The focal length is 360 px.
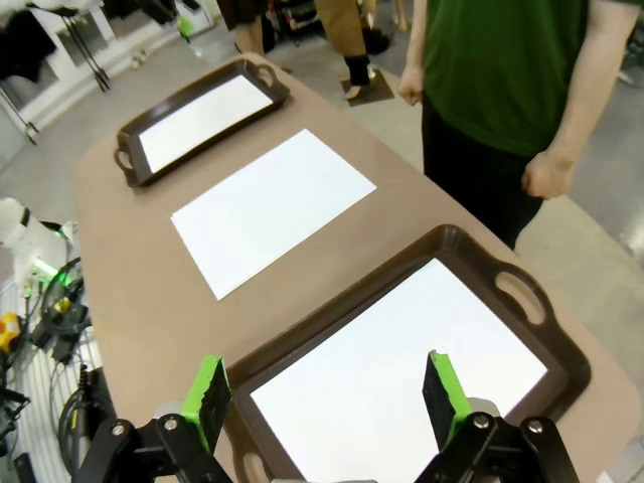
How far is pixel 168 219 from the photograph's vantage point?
2.012 feet

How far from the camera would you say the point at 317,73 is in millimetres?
2376

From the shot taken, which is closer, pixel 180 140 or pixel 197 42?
pixel 180 140

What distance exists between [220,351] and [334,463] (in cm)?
20.8

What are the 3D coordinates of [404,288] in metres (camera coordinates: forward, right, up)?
(0.456, 0.102, -0.045)

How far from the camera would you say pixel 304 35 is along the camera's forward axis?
9.158 feet

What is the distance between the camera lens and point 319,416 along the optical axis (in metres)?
0.390

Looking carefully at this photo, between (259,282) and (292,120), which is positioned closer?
(259,282)

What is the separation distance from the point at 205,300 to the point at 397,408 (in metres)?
0.307

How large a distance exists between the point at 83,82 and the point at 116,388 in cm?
460.4

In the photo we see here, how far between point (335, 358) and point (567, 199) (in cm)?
162.3

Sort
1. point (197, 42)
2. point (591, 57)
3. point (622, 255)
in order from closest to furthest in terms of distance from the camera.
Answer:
point (591, 57) < point (622, 255) < point (197, 42)

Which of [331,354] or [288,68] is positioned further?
[288,68]

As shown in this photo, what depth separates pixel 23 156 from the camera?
3.163 metres

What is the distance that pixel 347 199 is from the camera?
55.7cm

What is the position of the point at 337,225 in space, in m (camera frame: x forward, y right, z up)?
(0.535, 0.020, 0.040)

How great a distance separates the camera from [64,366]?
0.648 m

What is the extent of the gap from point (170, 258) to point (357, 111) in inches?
67.14

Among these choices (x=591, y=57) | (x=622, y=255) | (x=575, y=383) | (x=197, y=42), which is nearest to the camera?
(x=575, y=383)

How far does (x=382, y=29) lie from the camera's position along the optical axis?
8.674ft

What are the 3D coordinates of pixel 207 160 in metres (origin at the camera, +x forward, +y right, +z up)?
(0.680, -0.231, 0.184)

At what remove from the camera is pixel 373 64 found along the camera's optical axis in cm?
231.2

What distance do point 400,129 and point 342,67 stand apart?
0.875 m
